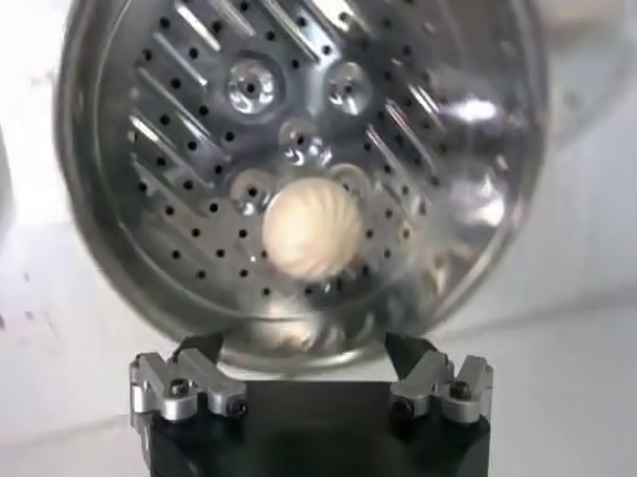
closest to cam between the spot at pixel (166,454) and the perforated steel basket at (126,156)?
spot at pixel (166,454)
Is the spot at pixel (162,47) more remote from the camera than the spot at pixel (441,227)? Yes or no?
no
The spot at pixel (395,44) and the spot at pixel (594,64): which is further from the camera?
spot at pixel (594,64)
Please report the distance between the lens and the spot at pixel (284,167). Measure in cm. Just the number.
32.5
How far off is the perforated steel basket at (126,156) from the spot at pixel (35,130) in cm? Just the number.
17.5
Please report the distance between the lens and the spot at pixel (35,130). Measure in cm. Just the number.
38.9
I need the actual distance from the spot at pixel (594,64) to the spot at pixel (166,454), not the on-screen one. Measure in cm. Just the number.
63.9
